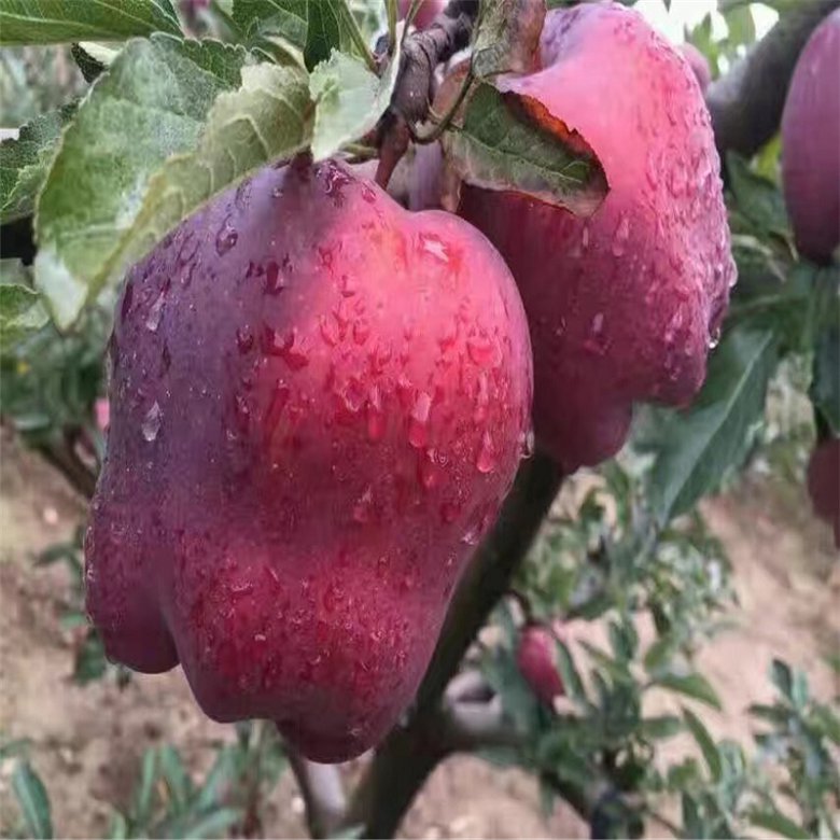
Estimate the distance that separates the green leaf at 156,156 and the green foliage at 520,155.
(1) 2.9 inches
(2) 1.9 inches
1
